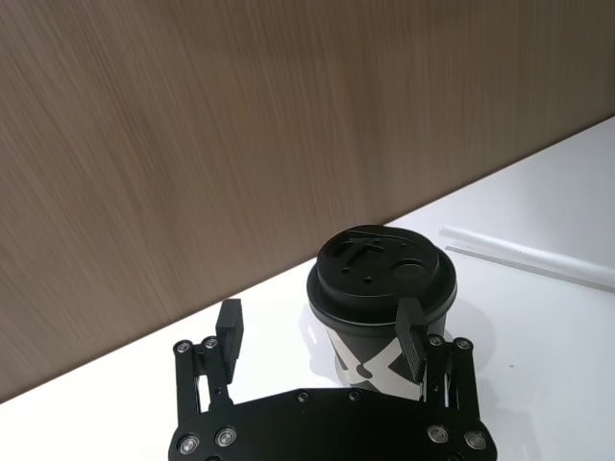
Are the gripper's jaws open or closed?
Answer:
The gripper's jaws are open.
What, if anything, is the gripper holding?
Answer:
The gripper isn't holding anything.
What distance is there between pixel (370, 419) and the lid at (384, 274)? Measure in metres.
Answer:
Close to 0.108 m.
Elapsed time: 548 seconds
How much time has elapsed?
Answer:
548 seconds
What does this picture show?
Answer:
A black two-fingered gripper is near a disposable coffee cup with a black lid on a white surface, with a wood-grain panel behind it.
